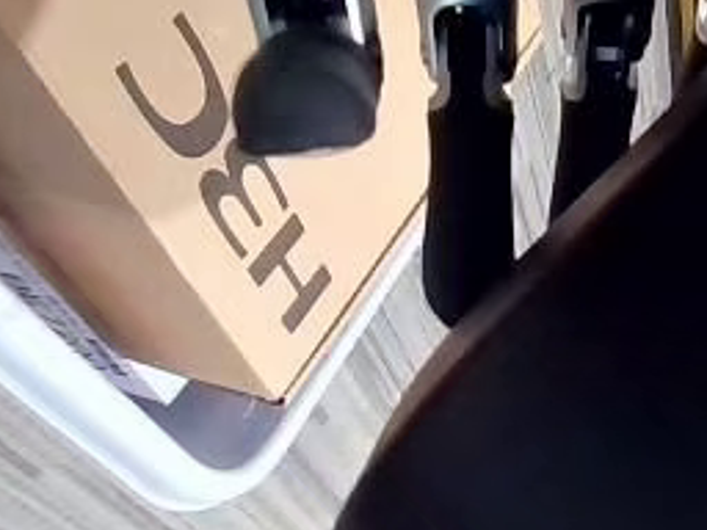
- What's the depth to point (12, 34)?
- approx. 11.6 inches
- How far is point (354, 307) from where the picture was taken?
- approx. 17.8 inches
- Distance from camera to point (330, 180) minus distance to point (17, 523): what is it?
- approx. -22.6 inches
